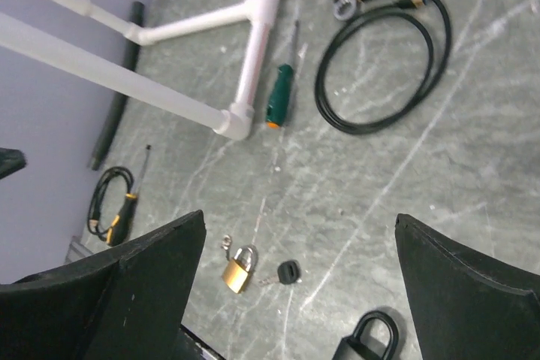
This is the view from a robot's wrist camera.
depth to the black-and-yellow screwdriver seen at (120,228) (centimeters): 59
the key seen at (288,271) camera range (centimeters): 38
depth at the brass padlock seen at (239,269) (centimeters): 42
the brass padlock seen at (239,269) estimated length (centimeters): 6
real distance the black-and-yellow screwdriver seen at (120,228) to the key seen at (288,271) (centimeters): 38
